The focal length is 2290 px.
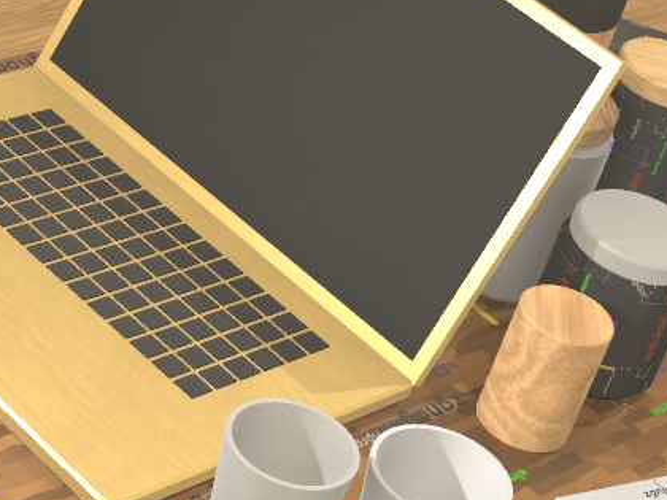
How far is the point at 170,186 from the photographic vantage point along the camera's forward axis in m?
1.423

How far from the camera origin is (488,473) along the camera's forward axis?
3.793 ft

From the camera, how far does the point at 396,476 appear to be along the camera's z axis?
1169 mm

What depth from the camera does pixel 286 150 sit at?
138.6 cm

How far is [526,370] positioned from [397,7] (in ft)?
0.755

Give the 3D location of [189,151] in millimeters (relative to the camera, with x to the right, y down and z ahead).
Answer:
(-89, -61, 1423)

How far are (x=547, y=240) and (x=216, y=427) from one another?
28.2 cm

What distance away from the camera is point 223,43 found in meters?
1.418

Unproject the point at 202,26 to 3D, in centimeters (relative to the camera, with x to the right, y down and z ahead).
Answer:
(-8.2, -14.0, 142.7)

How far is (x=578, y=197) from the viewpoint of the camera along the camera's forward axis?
4.611 ft

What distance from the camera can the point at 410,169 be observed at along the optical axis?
4.393ft

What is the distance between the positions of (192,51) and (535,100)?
24.3 centimetres

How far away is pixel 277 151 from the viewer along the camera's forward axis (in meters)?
1.389
